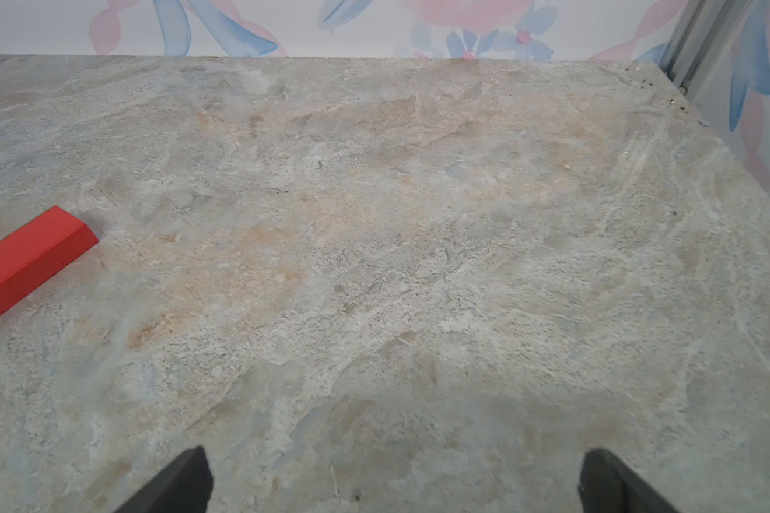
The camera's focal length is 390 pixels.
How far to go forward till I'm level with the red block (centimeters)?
11.1 cm forward.
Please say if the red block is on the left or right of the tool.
Left, judging by the image.
